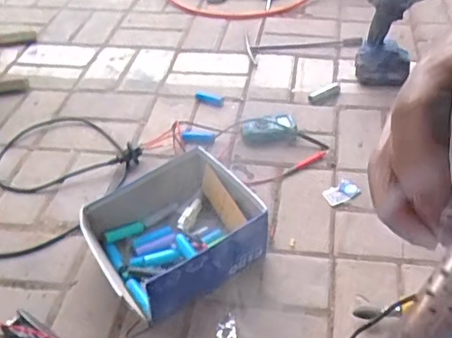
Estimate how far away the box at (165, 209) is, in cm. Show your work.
Edge pixels: (104, 275), (251, 189)
Physical size ≈ 25.9 cm
Size in pixels = √((251 − 104)² + (275 − 189)²) = 170 px
Focal length ≈ 520 px
Distance = focal length × physical size / size in pixels = 520 × 25.9 / 170 = 79.2 cm
